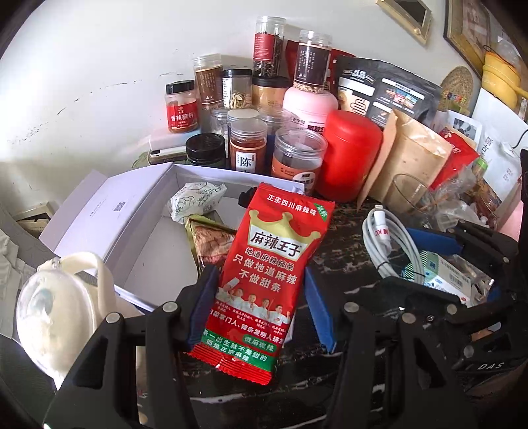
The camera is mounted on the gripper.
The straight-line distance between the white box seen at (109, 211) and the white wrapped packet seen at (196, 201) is 176 mm.
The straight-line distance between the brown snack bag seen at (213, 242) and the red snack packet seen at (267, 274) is 158 mm.
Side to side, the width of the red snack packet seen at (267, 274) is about 45 mm.
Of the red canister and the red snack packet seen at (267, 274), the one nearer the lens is the red snack packet.
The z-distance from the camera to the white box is 285 mm.
